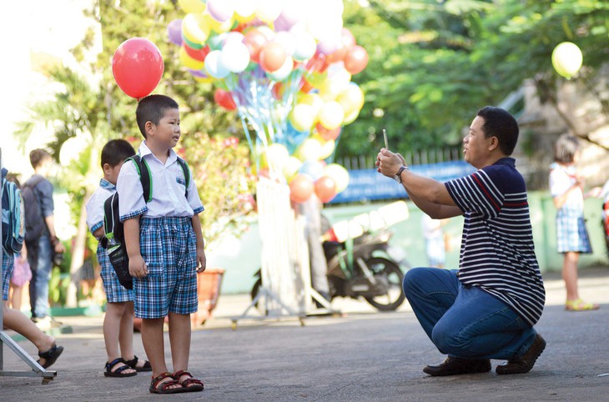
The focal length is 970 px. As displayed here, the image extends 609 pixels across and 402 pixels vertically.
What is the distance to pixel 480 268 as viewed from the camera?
5113 millimetres

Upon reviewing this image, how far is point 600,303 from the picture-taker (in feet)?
36.6

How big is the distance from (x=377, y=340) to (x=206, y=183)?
3.79 metres

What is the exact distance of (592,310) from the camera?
9.88 meters

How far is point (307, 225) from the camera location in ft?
37.3

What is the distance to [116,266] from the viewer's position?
5.24 m

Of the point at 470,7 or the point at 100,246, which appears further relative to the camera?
the point at 470,7

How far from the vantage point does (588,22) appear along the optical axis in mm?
17906

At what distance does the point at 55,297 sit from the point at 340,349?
844 cm

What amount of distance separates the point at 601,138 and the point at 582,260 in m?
4.72

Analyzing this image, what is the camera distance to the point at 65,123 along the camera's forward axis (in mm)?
14781

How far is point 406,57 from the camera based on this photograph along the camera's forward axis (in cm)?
2322

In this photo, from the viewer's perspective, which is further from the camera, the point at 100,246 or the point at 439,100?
the point at 439,100

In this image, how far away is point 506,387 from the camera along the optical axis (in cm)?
470

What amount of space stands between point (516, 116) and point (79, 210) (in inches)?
683

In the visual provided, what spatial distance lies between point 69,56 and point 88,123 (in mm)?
1088

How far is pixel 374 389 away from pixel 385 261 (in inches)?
285

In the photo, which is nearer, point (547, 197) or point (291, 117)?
point (291, 117)

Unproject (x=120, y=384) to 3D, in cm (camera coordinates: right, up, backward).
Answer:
(-108, -108, -569)

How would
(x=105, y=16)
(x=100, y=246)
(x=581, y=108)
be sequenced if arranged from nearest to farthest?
(x=100, y=246) < (x=105, y=16) < (x=581, y=108)

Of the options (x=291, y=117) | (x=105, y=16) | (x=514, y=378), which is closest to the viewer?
(x=514, y=378)

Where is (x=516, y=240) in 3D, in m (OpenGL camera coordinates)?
(1.12, -0.21, -5.09)

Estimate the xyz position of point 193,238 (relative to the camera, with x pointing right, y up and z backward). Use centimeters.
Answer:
(-61, -21, -537)
